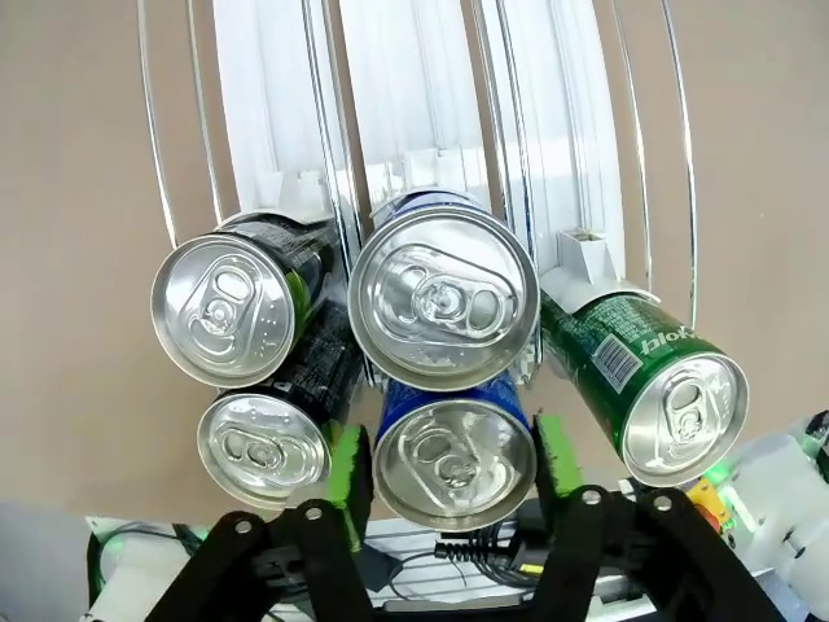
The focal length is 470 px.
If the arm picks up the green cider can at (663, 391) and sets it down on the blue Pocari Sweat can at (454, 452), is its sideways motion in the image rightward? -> no
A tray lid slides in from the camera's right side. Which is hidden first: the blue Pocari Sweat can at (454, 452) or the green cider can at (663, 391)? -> the green cider can
